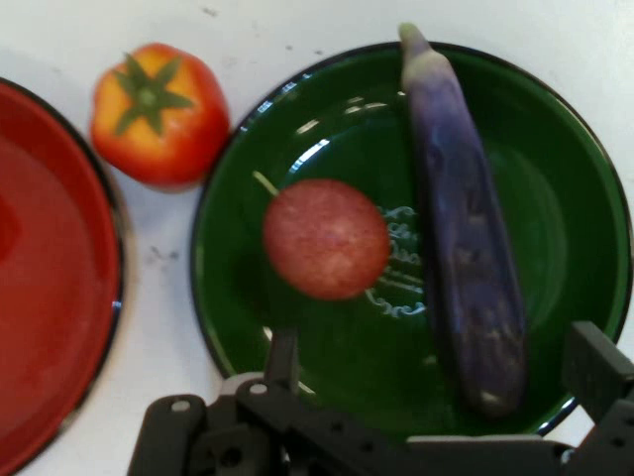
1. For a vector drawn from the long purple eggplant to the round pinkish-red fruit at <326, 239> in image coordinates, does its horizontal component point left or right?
Left
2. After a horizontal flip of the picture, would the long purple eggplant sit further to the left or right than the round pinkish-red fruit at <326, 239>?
Left
